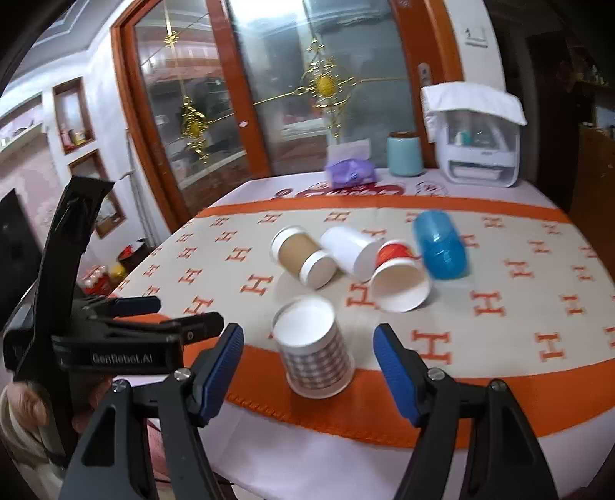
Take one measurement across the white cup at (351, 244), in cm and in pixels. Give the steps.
Physical size ≈ 5.8 cm
Edge pixels: (341, 268), (358, 231)
Apparent size = √((358 - 341)² + (268 - 231)²) = 41 px
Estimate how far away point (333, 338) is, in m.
0.179
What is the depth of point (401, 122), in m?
0.659
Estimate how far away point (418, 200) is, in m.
0.498
